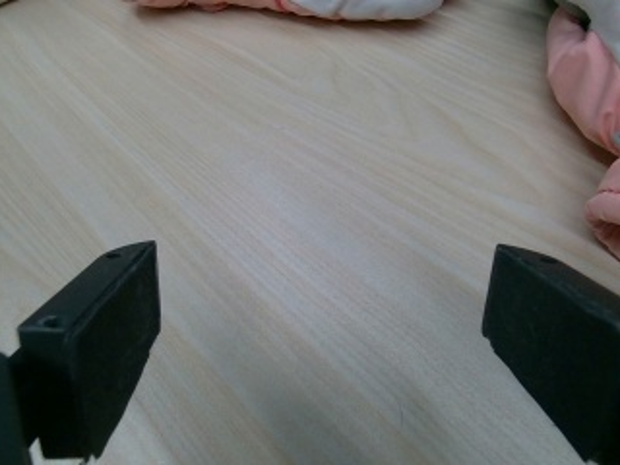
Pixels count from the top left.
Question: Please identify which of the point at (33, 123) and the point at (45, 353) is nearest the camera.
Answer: The nearer to the camera, of the point at (33, 123) and the point at (45, 353), is the point at (45, 353).

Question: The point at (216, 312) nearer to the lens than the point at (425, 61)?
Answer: yep

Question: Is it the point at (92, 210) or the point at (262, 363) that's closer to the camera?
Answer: Looking at the point at (92, 210) and the point at (262, 363), what sits nearer the lens is the point at (262, 363).

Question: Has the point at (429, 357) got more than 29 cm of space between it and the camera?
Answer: nope

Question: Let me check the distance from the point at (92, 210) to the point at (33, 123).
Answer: The Euclidean distance from the point at (92, 210) to the point at (33, 123) measures 7.5 cm.

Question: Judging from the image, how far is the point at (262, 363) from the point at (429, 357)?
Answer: The point at (429, 357) lies at a distance from the point at (262, 363) of about 5.3 cm.

